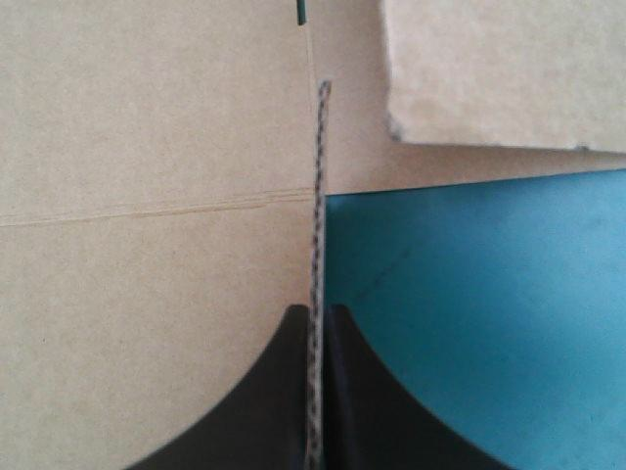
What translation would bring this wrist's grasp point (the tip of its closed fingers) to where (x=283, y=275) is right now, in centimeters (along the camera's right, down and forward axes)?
(-1.2, -0.9, 5.3)

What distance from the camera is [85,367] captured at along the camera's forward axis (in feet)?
0.654

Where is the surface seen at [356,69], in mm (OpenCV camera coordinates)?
(16, -50, 169)

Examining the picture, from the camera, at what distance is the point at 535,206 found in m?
0.150

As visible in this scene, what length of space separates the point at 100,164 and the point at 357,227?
11.2cm

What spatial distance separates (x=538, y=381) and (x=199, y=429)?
0.389ft

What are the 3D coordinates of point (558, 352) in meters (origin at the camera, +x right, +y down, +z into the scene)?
(0.074, 0.042, 0.147)

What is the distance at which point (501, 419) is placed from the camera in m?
0.151

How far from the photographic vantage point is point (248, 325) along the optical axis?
0.588 ft

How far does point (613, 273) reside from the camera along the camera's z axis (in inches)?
5.66

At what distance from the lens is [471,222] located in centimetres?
15.5

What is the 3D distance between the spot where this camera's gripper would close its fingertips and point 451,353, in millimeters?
56

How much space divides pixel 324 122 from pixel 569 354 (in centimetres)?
10.7

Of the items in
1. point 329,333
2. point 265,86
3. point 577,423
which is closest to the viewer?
point 329,333

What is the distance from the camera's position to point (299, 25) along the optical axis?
177mm

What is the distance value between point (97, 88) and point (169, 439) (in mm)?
144

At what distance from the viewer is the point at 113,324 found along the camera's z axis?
19.6 centimetres

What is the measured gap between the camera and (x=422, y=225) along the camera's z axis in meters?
0.160

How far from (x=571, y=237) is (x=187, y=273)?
0.134 metres

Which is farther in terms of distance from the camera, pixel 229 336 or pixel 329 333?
pixel 229 336

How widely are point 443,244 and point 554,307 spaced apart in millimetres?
37

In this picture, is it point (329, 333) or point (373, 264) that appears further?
point (373, 264)

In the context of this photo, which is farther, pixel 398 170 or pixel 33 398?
pixel 33 398

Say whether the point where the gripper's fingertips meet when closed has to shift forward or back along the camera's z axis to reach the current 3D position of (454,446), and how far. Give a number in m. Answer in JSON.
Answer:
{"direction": "back", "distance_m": 0.057}

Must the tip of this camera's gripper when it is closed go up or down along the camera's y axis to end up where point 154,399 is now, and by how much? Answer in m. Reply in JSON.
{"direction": "down", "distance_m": 0.041}

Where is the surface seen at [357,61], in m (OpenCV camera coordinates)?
(0.016, -0.053, 0.169)

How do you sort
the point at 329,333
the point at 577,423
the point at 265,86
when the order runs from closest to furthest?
1. the point at 329,333
2. the point at 577,423
3. the point at 265,86
